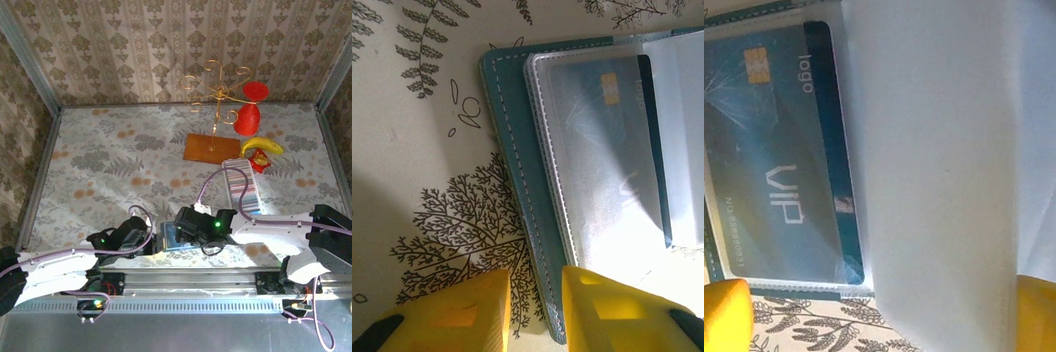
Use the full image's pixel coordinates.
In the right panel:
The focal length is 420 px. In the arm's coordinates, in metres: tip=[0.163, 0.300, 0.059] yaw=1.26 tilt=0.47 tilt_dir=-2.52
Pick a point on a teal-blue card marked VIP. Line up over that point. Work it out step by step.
Teal-blue card marked VIP: pixel (775, 161)
Where the gripper would land: (912, 248)
Gap right in the image ~ -0.050 m
Gap up in the image ~ 0.021 m
Image right, in the arm's axes = (cos(yaw), sin(yaw)) = (cos(1.26), sin(1.26)) = (0.306, 0.952)
Image up, in the arm's axes = (-sin(yaw), cos(yaw)) = (-0.952, 0.306)
Move = gap right * image right + gap up * image up = -0.050 * (0.306, 0.952) + 0.021 * (-0.952, 0.306) = (-0.035, -0.041) m
Goal = tip + move = (0.163, 0.300) + (-0.035, -0.041) = (0.128, 0.259) m
Length of the move = sqrt((-0.035)**2 + (-0.041)**2) = 0.054 m
Already lined up (within 0.02 m)? 0.054 >= 0.02, so no
